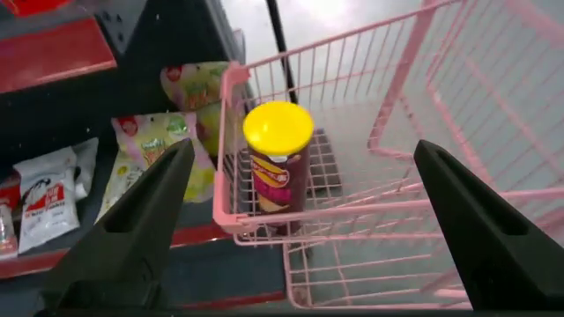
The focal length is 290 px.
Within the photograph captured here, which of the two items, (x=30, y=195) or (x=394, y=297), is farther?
(x=394, y=297)

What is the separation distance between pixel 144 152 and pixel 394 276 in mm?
809

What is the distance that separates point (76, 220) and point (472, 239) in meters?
0.76

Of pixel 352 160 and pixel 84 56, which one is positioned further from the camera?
pixel 352 160

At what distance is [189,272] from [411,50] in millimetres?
879

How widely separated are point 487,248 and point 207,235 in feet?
1.89

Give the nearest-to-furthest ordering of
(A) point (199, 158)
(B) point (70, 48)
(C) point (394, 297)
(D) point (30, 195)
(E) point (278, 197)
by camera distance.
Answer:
(B) point (70, 48) → (E) point (278, 197) → (A) point (199, 158) → (D) point (30, 195) → (C) point (394, 297)

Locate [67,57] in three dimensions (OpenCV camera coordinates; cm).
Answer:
(-19.1, -9.1, 25.9)

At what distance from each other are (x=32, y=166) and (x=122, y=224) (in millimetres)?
831

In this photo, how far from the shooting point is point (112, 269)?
0.07 metres

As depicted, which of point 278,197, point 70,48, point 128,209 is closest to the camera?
point 128,209

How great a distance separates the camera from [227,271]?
0.92 m

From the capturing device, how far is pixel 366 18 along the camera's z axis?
1.76 meters

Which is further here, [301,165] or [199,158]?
[199,158]

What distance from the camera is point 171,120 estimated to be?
19.75 inches

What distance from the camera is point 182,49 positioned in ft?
1.94

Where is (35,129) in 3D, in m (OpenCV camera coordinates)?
(-0.613, -0.077, 0.725)

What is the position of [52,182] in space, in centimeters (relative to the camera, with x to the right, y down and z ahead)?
(-52.6, 5.3, 66.8)

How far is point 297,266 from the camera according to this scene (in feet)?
3.13

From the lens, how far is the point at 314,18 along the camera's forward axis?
1831 mm

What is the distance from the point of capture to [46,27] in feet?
0.81

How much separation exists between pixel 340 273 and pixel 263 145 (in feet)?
2.54

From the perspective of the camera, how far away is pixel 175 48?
591mm
